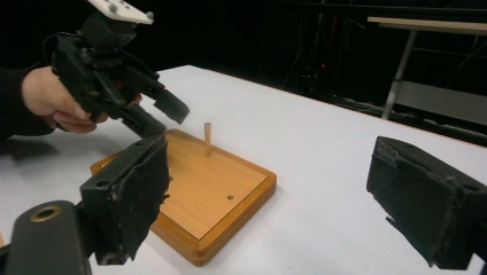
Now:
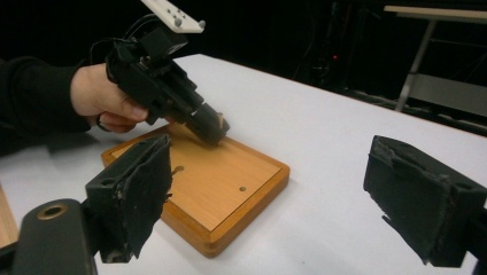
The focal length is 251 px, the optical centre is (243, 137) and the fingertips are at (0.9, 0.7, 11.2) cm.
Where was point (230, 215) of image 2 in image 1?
[218, 223]
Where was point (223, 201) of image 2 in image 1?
[211, 209]
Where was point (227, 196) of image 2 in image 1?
[216, 204]
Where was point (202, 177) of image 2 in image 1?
[190, 186]
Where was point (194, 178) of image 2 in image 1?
[182, 187]
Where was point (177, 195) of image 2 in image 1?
[165, 204]
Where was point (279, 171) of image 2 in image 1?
[266, 179]
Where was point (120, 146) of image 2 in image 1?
[110, 157]
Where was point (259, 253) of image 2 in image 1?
[247, 260]
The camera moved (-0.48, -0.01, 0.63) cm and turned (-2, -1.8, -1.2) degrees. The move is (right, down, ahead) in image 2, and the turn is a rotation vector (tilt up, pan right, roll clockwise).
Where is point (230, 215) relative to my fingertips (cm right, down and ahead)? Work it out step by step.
In image 1: (218, 223)
Lens distortion: small
Corrected for the turn = (218, 223) rotated by (2, 1.8, 1.2) degrees = (224, 213)
Shift in x = 224 − 230 = -6 px, too small to triangulate
Depth by eye ≈ 20.2 cm
Right of the camera = (x − centre x) × depth ÷ focal length = (230 − 243) × 20.2 ÷ 251 = -1.0 cm
Down from the camera = (y − centre y) × depth ÷ focal length = (215 − 137) × 20.2 ÷ 251 = 6.3 cm
From the fingertips = (right, down, depth) − fingertips = (-1.0, 6.3, 20.2) − (0.9, 0.7, 11.2) = (-1.9, 5.6, 9.0) cm
Would closing now pinch that exact spot? no
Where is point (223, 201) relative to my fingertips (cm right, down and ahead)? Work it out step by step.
In image 1: (211, 209)
Lens distortion: small
Corrected for the turn = (211, 209) rotated by (2, 1.8, 1.2) degrees = (218, 199)
Shift in x = 218 − 223 = -5 px, too small to triangulate
Depth by eye ≈ 21.6 cm
Right of the camera = (x − centre x) × depth ÷ focal length = (223 − 243) × 21.6 ÷ 251 = -1.7 cm
Down from the camera = (y − centre y) × depth ÷ focal length = (201 − 137) × 21.6 ÷ 251 = 5.5 cm
From the fingertips = (right, down, depth) − fingertips = (-1.7, 5.5, 21.6) − (0.9, 0.7, 11.2) = (-2.6, 4.8, 10.4) cm
Would closing now pinch that exact spot? no
